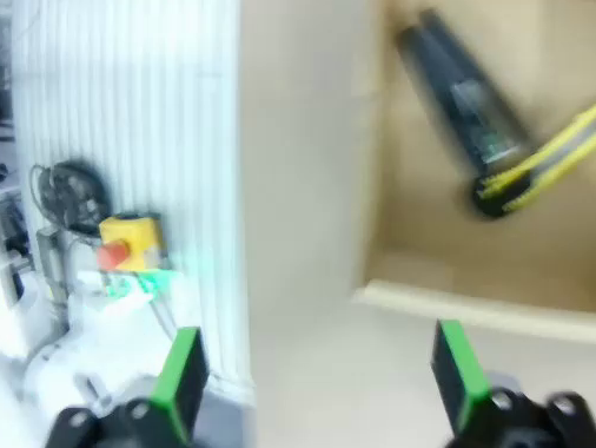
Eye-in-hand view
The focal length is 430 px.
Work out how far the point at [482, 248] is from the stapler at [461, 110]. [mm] approximately 115 mm
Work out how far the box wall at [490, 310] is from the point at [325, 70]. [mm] approximately 212 mm
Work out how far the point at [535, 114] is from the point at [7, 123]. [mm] approximately 883 mm
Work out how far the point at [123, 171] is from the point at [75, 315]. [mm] approximately 249 mm
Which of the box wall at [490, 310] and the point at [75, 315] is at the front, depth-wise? the box wall at [490, 310]
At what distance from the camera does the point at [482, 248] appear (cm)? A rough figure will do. approximately 32 cm
